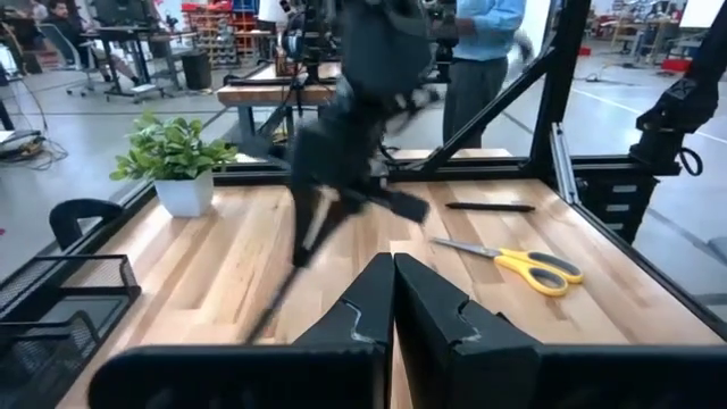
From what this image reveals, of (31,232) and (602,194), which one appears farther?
(31,232)

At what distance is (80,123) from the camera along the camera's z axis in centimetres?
400.1

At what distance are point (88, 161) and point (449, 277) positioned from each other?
359.6 cm

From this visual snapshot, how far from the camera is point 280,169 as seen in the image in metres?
0.73

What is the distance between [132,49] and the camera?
14.807 ft

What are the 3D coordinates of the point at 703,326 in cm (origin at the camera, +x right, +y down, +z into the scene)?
(35.7, 12.6, 38.6)

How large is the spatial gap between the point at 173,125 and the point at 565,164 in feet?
2.18

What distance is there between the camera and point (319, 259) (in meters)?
0.50

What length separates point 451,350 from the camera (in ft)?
0.20

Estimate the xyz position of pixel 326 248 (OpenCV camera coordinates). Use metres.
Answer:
(-0.056, 0.057, 0.523)

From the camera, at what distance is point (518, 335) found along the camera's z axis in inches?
2.43

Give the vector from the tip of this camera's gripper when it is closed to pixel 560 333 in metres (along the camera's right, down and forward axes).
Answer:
(0.192, 0.112, 0.270)

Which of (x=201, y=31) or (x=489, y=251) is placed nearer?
(x=489, y=251)

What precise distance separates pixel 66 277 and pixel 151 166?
0.586 feet

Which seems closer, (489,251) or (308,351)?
(308,351)

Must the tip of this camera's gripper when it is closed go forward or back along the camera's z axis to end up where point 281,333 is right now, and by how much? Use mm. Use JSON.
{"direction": "forward", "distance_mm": 274}

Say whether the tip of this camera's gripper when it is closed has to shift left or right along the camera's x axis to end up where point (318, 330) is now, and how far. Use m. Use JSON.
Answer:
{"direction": "left", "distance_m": 0.018}

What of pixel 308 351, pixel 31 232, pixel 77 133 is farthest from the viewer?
pixel 77 133

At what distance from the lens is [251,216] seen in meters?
0.61

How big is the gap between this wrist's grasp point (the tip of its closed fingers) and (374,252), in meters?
0.40

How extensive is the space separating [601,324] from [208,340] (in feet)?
1.36

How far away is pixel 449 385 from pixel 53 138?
472.9 cm

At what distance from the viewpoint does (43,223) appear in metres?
2.17

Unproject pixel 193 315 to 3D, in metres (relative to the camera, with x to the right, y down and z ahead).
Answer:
(-0.192, 0.120, 0.408)

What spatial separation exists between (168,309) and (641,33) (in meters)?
6.02

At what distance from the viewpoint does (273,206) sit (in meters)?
0.64

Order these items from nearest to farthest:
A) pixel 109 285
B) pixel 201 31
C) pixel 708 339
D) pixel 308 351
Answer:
pixel 308 351 → pixel 708 339 → pixel 109 285 → pixel 201 31
